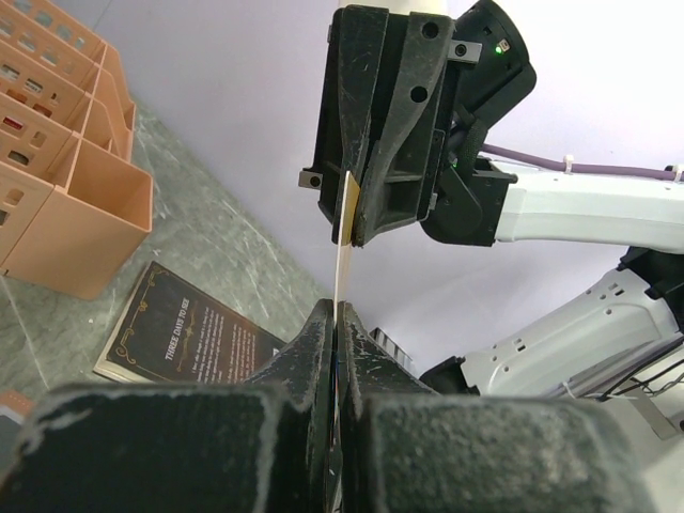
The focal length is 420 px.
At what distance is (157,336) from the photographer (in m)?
0.356

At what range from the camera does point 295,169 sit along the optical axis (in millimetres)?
709

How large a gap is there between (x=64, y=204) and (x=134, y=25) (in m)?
0.558

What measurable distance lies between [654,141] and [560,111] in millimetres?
143

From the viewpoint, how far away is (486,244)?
329 mm

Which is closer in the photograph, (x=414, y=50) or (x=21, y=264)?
(x=414, y=50)

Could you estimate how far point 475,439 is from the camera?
3.3cm

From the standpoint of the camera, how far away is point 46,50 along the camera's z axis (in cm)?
42.0

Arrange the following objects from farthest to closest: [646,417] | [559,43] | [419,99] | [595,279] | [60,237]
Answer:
1. [646,417]
2. [595,279]
3. [559,43]
4. [60,237]
5. [419,99]

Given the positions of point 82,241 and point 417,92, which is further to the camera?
point 82,241

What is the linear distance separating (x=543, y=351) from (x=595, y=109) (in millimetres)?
404

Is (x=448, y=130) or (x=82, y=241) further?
(x=82, y=241)

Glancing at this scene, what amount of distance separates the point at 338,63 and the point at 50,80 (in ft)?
1.010

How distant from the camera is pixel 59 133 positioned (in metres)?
0.327

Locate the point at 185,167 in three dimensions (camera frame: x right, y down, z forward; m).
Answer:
(-0.237, -0.140, 0.636)

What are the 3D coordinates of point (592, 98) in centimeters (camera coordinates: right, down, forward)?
(36.5, -23.3, 60.0)

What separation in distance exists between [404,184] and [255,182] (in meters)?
0.544

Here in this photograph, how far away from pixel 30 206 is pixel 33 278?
0.067m

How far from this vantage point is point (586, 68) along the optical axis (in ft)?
1.932

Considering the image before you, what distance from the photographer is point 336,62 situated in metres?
0.217

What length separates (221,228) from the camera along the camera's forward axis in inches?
23.40

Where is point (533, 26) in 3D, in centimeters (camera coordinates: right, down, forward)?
(27.2, -32.8, 58.3)

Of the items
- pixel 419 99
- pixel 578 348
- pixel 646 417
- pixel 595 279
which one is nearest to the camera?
pixel 419 99
